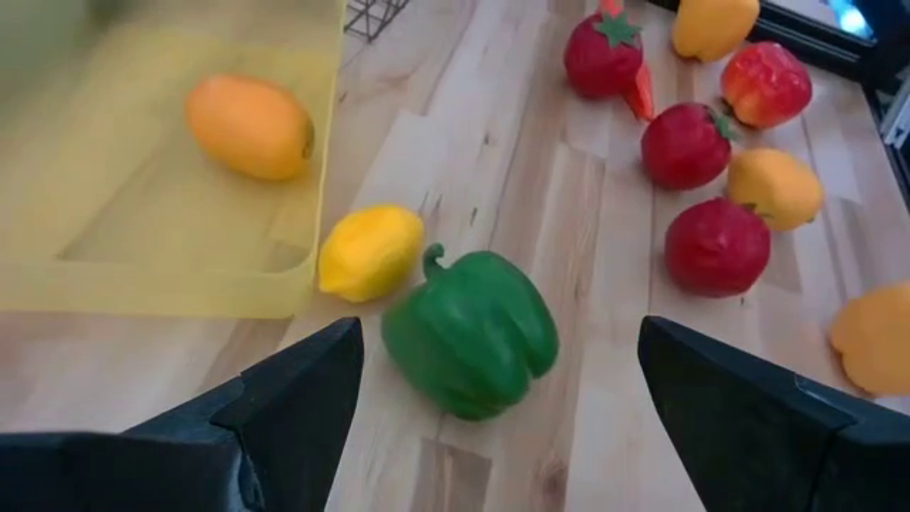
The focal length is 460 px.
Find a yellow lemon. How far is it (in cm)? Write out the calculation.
Pixel: (371, 248)
Opposite edges: (352, 300), (386, 205)
Span in pixels = sqrt((386 - 352)^2 + (300 - 205)^2) = 101 px
Physical span: about 5.7 cm
Distance from the camera = focal length * physical span / span in pixels = 460 * 5.7 / 101 = 26.0 cm
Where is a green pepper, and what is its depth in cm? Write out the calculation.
Pixel: (469, 329)
Opposite edges: (423, 391), (518, 270)
Span in pixels = sqrt((518 - 423)^2 + (391 - 270)^2) = 154 px
Physical span: about 7.7 cm
Distance from the camera = focal length * physical span / span in pixels = 460 * 7.7 / 154 = 23.0 cm
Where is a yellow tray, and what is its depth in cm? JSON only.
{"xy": [144, 232], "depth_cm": 27.0}
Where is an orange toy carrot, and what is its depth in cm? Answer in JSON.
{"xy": [640, 97], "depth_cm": 42.5}
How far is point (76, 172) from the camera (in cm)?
27.9
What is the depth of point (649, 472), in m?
0.265
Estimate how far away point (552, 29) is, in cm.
47.8
